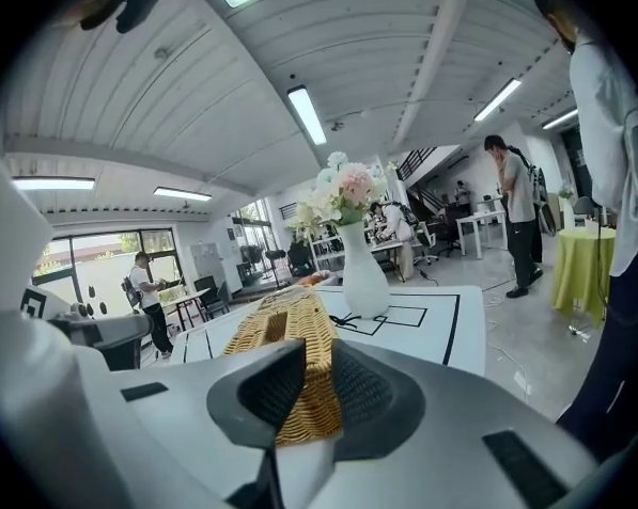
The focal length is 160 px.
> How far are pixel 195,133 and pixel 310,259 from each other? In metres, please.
3.37 m.
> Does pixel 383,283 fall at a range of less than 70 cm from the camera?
Yes.
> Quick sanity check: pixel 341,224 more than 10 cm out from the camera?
Yes.
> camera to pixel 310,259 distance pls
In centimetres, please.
402 cm.
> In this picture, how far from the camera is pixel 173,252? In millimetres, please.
3457 mm.
